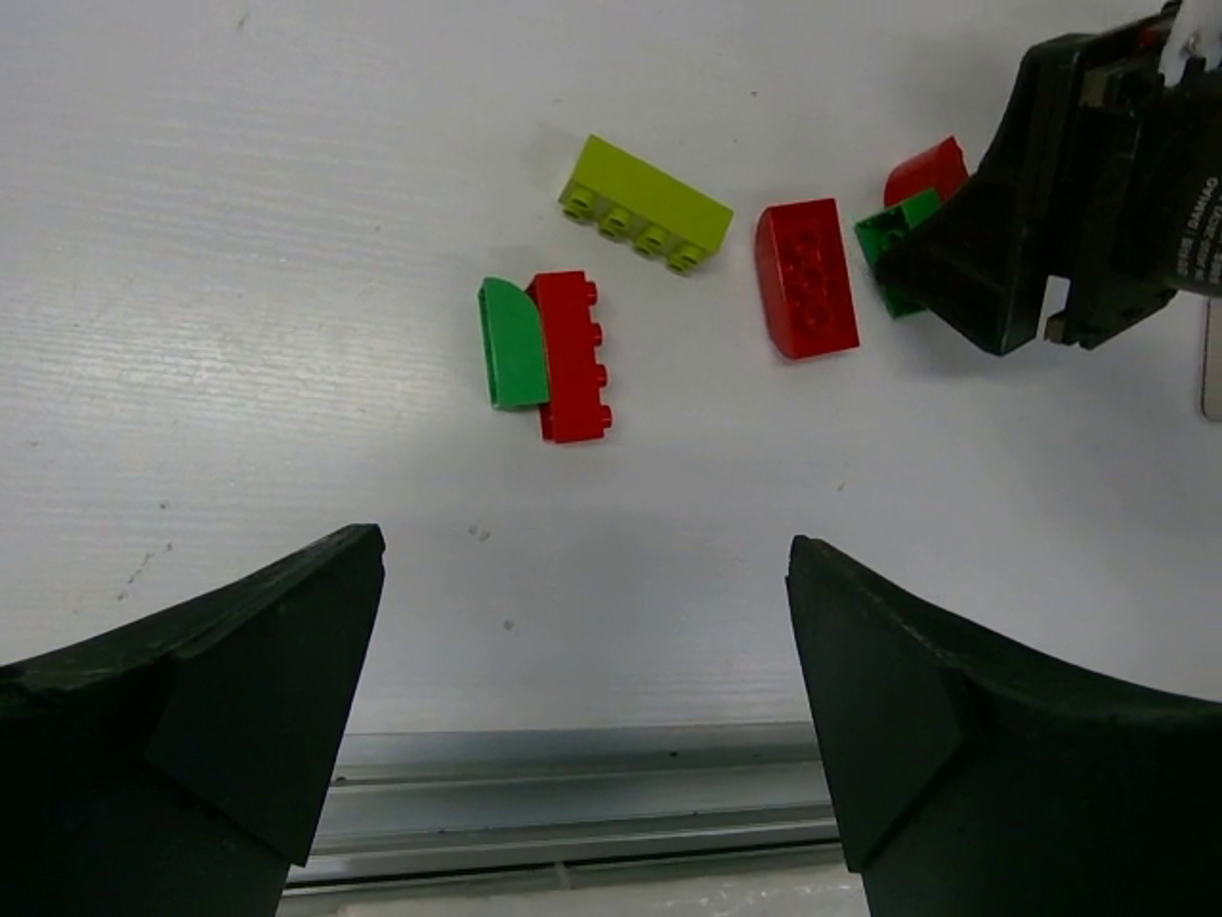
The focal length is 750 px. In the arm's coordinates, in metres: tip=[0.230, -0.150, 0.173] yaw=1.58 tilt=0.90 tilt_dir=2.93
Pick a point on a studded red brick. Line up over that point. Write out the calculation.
Studded red brick: at (575, 356)
Going straight down, the gripper lands at: (490, 500)
Error right in the image ≈ 0.028 m
Error up in the image ≈ 0.055 m
Image right, in the arm's axes = (cos(yaw), sin(yaw)) = (cos(1.58), sin(1.58)) = (-0.009, 1.000)
Image up, in the arm's axes = (-sin(yaw), cos(yaw)) = (-1.000, -0.009)
Move = error right · image right + error up · image up = 0.028 · (-0.009, 1.000) + 0.055 · (-1.000, -0.009) = (-0.055, 0.028) m
New position = tip + move = (0.230, -0.150) + (-0.055, 0.028) = (0.175, -0.122) m
Length of the move = √((-0.055)² + 0.028²) = 0.062 m
Lined up to begin with (within 0.02 m)? 0.062 ≥ 0.02, so no
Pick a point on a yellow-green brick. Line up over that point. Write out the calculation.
Yellow-green brick: at (648, 203)
Going straight down, the gripper lands at: (490, 500)
Error right in the image ≈ 0.054 m
Error up in the image ≈ 0.114 m
Image right, in the arm's axes = (cos(yaw), sin(yaw)) = (cos(1.58), sin(1.58)) = (-0.009, 1.000)
Image up, in the arm's axes = (-sin(yaw), cos(yaw)) = (-1.000, -0.009)
Move = error right · image right + error up · image up = 0.054 · (-0.009, 1.000) + 0.114 · (-1.000, -0.009) = (-0.114, 0.053) m
New position = tip + move = (0.230, -0.150) + (-0.114, 0.053) = (0.116, -0.097) m
Length of the move = √((-0.114)² + 0.053²) = 0.126 m
Lined up to begin with (within 0.02 m)? 0.126 ≥ 0.02, so no
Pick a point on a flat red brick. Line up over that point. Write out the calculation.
Flat red brick: at (806, 277)
Going straight down, the gripper lands at: (490, 500)
Error right in the image ≈ 0.130 m
Error up in the image ≈ 0.094 m
Image right, in the arm's axes = (cos(yaw), sin(yaw)) = (cos(1.58), sin(1.58)) = (-0.009, 1.000)
Image up, in the arm's axes = (-sin(yaw), cos(yaw)) = (-1.000, -0.009)
Move = error right · image right + error up · image up = 0.130 · (-0.009, 1.000) + 0.094 · (-1.000, -0.009) = (-0.095, 0.129) m
New position = tip + move = (0.230, -0.150) + (-0.095, 0.129) = (0.135, -0.021) m
Length of the move = √((-0.095)² + 0.129²) = 0.160 m
Lined up to begin with (within 0.02 m)? 0.160 ≥ 0.02, so no
